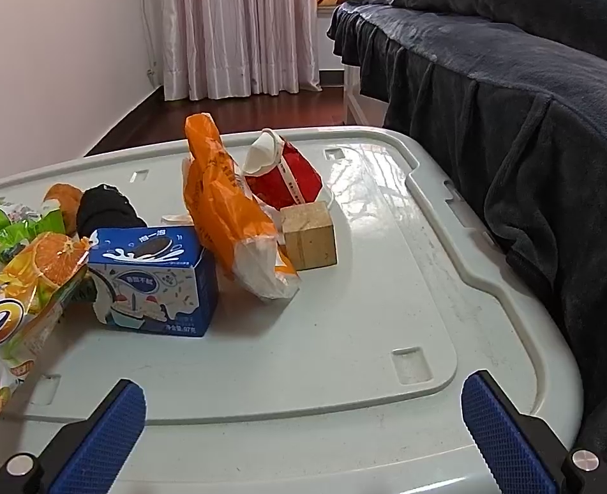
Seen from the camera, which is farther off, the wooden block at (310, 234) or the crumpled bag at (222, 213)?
The wooden block.
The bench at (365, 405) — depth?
Approximately 7.7in.
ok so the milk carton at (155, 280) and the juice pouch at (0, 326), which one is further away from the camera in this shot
The milk carton.
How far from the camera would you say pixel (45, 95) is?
Approximately 37.7in.
